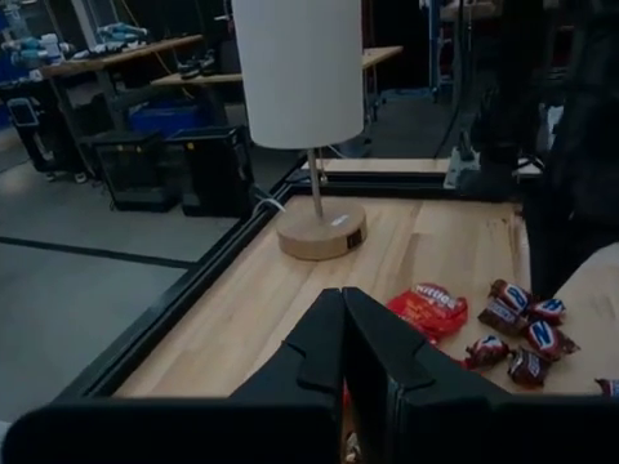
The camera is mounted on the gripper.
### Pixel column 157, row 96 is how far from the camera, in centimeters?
Its depth is about 358 centimeters.

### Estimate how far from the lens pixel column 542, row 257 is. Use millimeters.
344 millimeters.

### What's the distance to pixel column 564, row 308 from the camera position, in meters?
Approximately 0.44 meters.

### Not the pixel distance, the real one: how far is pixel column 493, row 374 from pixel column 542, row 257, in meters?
Around 0.13 meters.

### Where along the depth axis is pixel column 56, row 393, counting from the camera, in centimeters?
It's about 158 centimeters away.

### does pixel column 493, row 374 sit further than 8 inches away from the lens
Yes

